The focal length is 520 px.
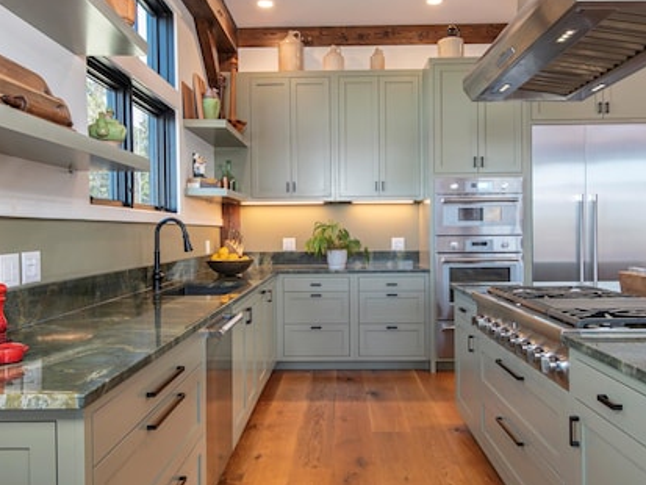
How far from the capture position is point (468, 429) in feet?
10.2

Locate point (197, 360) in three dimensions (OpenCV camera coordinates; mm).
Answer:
(-477, 449, 1982)

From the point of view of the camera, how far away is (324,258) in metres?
5.00

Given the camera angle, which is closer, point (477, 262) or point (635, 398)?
point (635, 398)

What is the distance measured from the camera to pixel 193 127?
3.69m

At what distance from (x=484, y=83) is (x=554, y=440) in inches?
63.1

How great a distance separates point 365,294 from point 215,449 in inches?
92.2

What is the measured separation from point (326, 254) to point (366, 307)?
0.72 m

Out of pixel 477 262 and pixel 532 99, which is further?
pixel 477 262

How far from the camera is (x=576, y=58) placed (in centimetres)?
215

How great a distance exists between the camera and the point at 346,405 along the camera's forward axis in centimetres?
358

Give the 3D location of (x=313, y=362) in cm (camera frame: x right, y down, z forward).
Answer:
(-8, 102, 446)

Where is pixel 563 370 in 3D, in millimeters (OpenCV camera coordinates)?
(757, 400, 1639)

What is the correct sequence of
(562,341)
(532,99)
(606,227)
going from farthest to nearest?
(606,227) → (532,99) → (562,341)

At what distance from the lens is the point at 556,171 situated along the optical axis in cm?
419

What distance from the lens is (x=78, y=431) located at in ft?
3.56

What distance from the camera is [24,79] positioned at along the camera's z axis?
1.64 metres

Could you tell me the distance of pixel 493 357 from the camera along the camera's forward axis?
2402mm

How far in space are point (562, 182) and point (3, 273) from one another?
394cm

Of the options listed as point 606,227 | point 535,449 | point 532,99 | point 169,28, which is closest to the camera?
point 535,449

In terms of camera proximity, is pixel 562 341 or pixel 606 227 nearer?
pixel 562 341

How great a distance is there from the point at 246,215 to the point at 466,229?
2.06 m

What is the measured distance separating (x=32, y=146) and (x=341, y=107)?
334 centimetres
